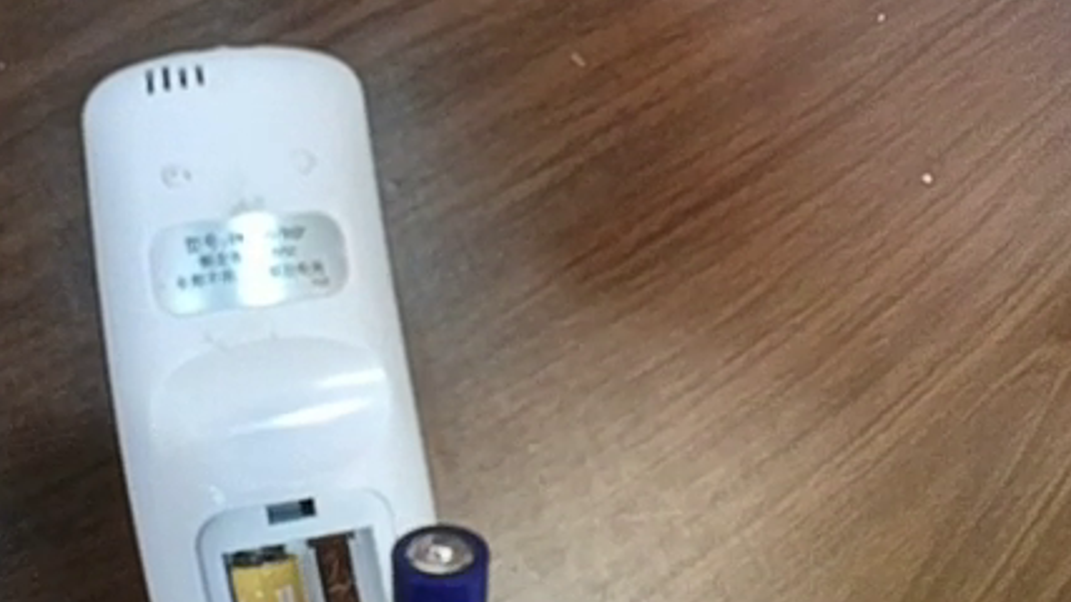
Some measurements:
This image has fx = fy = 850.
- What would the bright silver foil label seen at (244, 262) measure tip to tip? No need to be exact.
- 3 cm end to end.
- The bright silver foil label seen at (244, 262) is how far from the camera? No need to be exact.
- Maybe 11 cm.
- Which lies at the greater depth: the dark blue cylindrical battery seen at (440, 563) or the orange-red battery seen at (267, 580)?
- The more distant is the orange-red battery.
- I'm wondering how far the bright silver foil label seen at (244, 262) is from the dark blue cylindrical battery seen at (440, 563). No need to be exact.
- About 5 cm apart.
